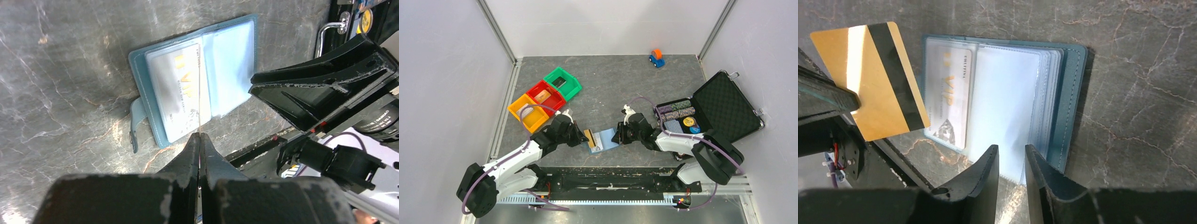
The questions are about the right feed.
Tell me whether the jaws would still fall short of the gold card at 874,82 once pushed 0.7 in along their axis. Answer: Yep.
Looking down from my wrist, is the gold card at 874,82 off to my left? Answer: Yep.
